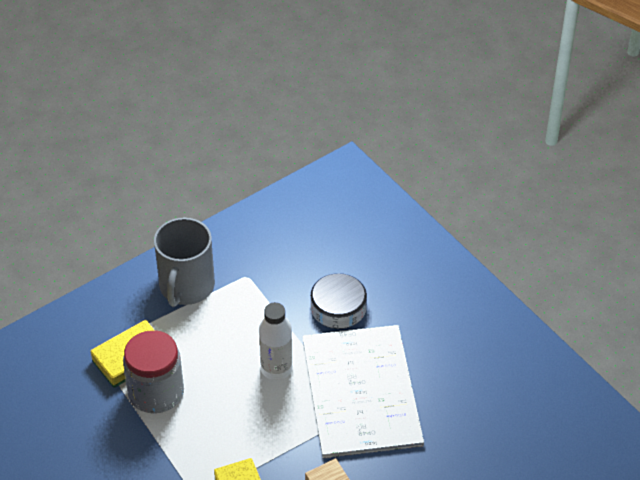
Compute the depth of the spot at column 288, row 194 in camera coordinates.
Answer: The spot at column 288, row 194 is at a depth of 8.3ft.
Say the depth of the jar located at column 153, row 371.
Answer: The jar located at column 153, row 371 has a depth from the camera of 7.1ft.
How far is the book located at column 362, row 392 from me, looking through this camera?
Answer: The camera is separated from the book located at column 362, row 392 by 7.4ft.
